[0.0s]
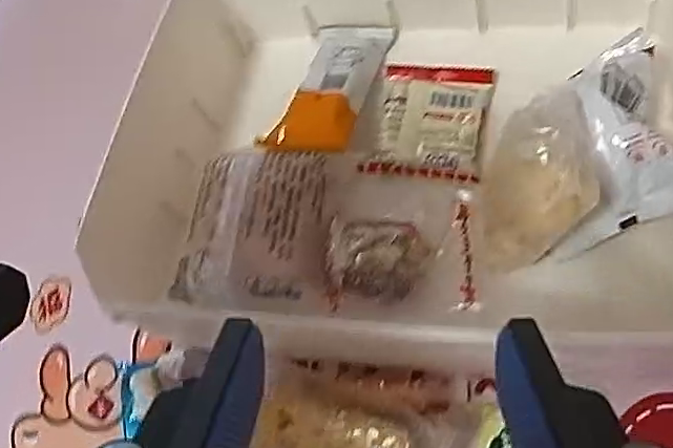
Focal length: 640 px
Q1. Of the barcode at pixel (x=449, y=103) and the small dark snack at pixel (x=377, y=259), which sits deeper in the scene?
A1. The barcode.

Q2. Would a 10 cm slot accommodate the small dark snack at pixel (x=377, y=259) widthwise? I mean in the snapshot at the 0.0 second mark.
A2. Yep.

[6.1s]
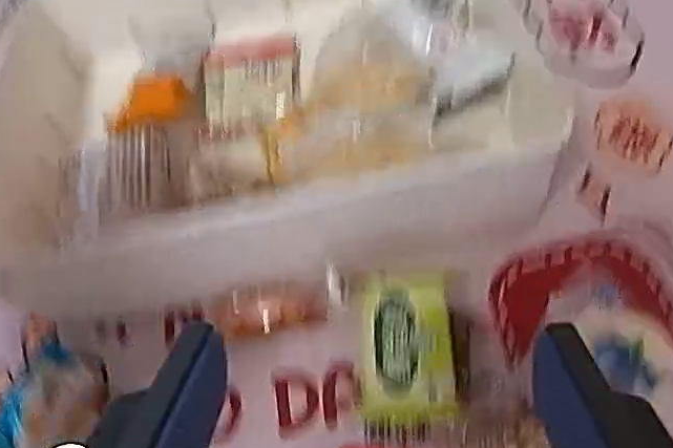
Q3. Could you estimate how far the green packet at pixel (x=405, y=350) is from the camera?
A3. 26.9 cm.

